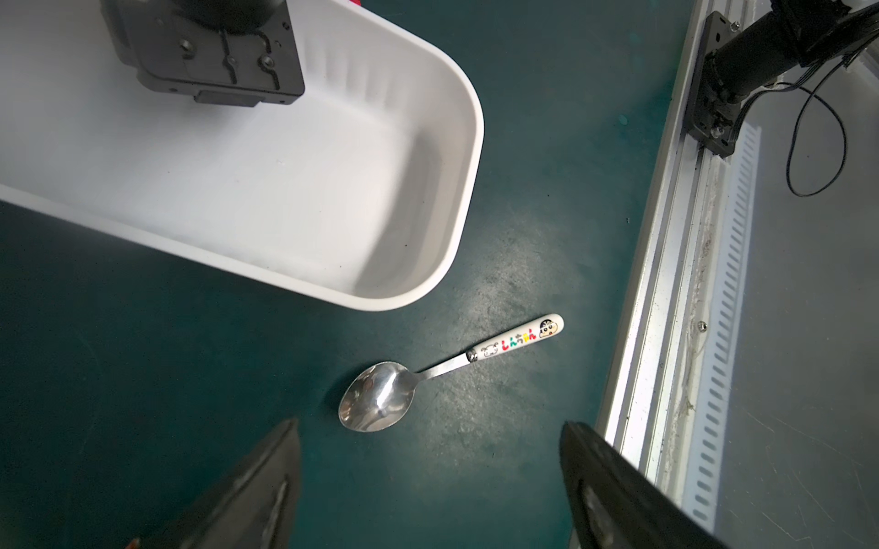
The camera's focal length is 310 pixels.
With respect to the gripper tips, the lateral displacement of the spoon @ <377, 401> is 0.04 metres left.
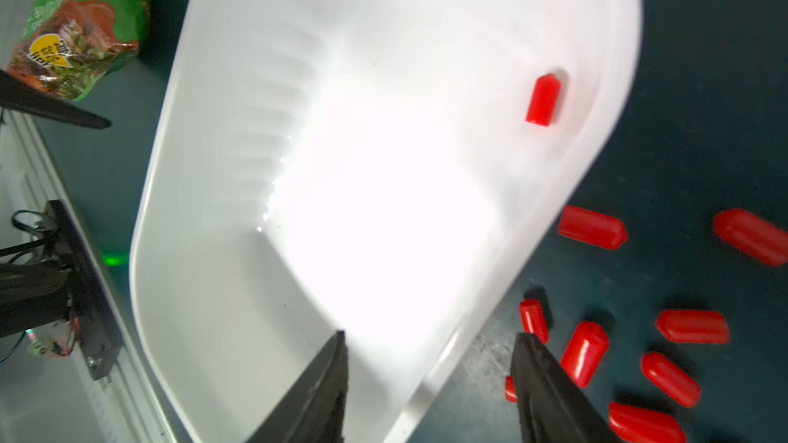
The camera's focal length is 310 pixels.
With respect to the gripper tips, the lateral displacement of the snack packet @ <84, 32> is 0.24 metres left.
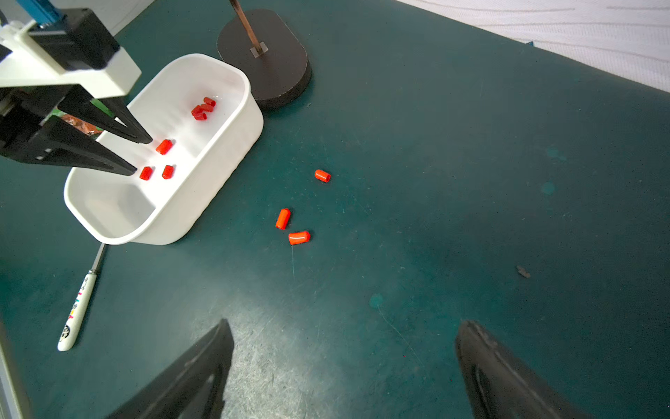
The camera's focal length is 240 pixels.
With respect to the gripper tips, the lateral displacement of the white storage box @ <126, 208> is 0.31 metres left.
